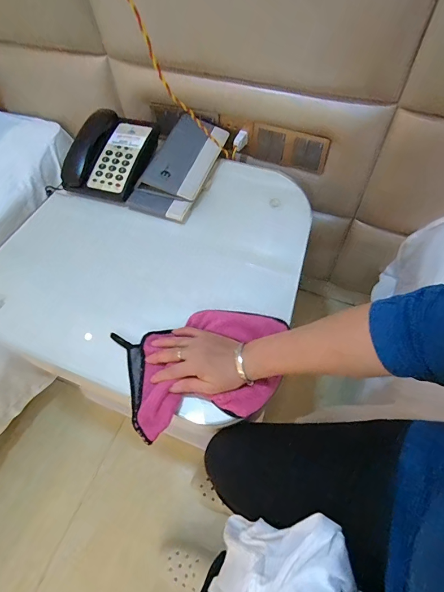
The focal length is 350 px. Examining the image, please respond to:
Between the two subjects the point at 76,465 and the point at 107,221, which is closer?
the point at 107,221

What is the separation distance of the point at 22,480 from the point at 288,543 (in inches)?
34.90

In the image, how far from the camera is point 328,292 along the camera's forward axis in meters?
1.226

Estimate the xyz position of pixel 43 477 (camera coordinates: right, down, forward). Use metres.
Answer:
(-0.522, 0.529, 1.023)

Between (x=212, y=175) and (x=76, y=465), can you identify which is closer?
(x=212, y=175)

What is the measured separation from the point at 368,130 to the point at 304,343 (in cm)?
49.1

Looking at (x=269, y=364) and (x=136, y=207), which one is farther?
(x=136, y=207)

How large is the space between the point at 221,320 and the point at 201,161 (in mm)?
353

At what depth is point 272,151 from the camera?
82.6 cm

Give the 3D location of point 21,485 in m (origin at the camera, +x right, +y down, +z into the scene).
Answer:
(-0.568, 0.536, 0.990)

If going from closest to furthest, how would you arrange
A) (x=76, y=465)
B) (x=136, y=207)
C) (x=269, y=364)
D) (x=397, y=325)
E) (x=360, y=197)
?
(x=397, y=325)
(x=269, y=364)
(x=136, y=207)
(x=360, y=197)
(x=76, y=465)

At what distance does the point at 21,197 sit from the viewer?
86.4 centimetres

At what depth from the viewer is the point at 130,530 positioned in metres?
0.965

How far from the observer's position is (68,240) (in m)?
0.734

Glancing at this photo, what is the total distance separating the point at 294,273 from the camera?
71.1 cm

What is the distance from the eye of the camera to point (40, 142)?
36.26 inches

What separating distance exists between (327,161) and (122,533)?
1100 millimetres

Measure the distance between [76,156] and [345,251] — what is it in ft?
2.371

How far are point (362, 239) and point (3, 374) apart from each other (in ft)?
3.282

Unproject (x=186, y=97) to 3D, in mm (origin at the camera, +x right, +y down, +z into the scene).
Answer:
(-81, -448, 790)

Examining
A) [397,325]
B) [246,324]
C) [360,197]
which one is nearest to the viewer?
[397,325]

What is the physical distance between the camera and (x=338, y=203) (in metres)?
0.882

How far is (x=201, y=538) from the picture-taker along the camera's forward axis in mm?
944
